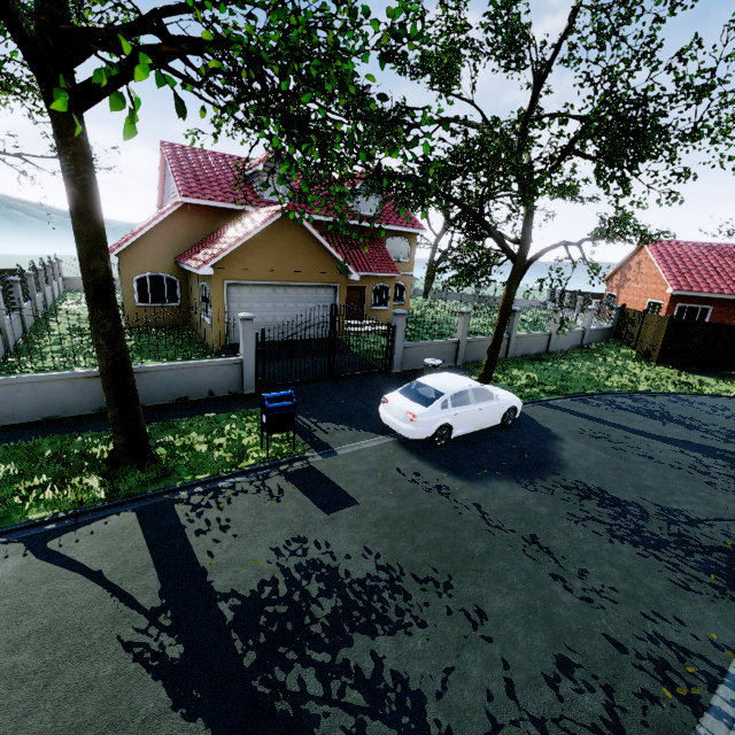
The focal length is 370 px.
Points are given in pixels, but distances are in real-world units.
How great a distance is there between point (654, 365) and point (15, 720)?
2473cm

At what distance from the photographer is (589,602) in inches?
208

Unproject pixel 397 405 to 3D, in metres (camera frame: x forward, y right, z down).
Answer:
(9.26, 0.77, 0.97)

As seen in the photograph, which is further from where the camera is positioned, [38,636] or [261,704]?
[38,636]

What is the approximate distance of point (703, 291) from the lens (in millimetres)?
22547

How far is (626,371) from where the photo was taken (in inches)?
705

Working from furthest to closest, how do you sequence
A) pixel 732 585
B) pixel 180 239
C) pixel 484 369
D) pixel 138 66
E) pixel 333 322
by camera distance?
pixel 180 239 > pixel 484 369 > pixel 333 322 > pixel 732 585 > pixel 138 66

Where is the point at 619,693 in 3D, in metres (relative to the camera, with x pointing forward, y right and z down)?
(4.16, 2.86, 3.69)

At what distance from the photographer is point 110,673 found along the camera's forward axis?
156 inches

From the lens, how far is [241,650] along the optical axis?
14.1 feet

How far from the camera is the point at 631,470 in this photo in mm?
8953

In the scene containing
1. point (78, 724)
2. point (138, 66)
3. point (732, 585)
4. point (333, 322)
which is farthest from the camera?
point (333, 322)

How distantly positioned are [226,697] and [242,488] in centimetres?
367

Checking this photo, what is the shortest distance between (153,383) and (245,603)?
7270 millimetres

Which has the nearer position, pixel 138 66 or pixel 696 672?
pixel 138 66

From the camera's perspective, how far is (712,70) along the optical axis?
10250 mm

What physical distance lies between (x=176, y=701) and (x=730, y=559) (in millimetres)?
8586

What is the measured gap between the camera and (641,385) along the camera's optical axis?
15.4 metres

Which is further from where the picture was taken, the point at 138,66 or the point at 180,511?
the point at 180,511

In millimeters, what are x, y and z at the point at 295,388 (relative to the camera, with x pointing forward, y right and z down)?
(12258, -2394, 709)

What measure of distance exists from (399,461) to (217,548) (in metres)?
4.25

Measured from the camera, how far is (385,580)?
5367 millimetres

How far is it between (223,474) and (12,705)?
409 cm
